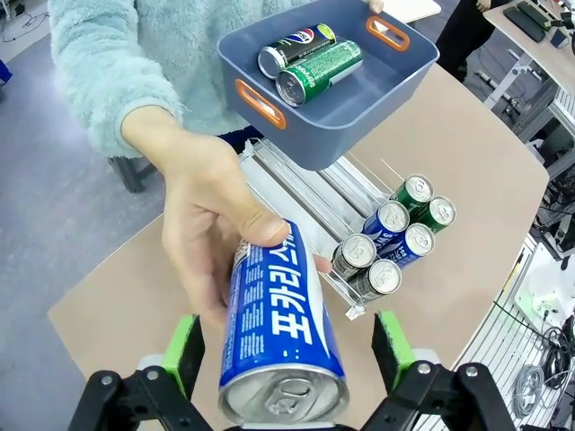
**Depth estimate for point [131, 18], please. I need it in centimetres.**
Point [131, 18] is at a depth of 33.3 cm.

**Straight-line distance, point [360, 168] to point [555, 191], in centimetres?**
The direct distance between point [360, 168] and point [555, 191] works out to 181.1 cm.

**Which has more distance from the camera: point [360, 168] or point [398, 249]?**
Seen from the camera, of point [398, 249] and point [360, 168] the further one is point [360, 168].

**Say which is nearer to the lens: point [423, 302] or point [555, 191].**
Looking at point [423, 302] and point [555, 191], the camera sits closer to point [423, 302].

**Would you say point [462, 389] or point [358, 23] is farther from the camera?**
Between point [358, 23] and point [462, 389], the one that lies farther from the camera is point [358, 23].

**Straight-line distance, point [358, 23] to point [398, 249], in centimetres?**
distance from point [358, 23] to point [398, 249] is roughly 36.9 cm

